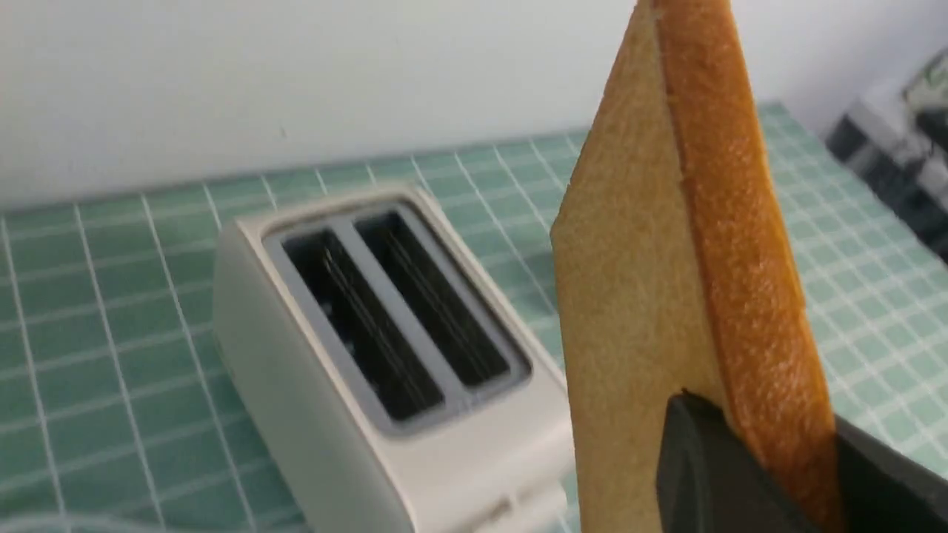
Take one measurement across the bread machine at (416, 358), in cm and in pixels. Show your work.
Physical span ≈ 17.9 cm
Endpoints: (263, 439), (513, 308)
Apparent span = sqrt((513 - 263)^2 + (439 - 308)^2) = 282 px
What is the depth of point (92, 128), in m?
0.492
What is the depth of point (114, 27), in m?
0.429
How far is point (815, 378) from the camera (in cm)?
9.4
